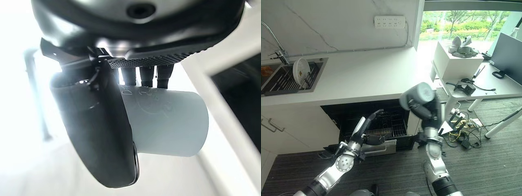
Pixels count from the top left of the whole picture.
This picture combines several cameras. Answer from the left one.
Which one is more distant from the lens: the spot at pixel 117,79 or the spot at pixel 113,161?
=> It's the spot at pixel 117,79.
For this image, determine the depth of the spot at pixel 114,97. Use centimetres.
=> It's 6.9 centimeters away.
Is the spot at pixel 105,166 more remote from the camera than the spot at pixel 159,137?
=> no
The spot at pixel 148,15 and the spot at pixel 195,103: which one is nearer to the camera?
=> The spot at pixel 148,15 is closer to the camera.
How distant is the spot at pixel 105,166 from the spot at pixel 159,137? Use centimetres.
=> 5.0 centimeters or so.
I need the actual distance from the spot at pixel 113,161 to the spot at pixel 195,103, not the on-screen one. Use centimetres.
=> About 9.5 centimeters, straight-line.
